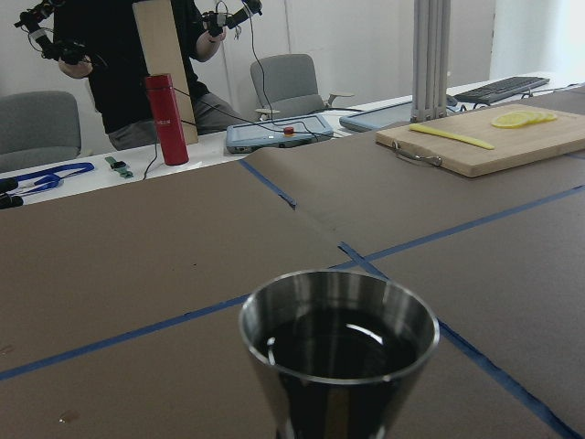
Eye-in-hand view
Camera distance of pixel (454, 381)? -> 26.7cm.
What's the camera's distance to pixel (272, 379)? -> 15.5cm.
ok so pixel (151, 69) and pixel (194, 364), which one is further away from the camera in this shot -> Pixel (151, 69).
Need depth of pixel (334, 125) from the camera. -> 131.7cm.
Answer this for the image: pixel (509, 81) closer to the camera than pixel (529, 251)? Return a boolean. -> False
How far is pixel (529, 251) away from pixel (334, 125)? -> 98.3cm.
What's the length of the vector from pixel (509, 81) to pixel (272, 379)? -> 177.8cm.
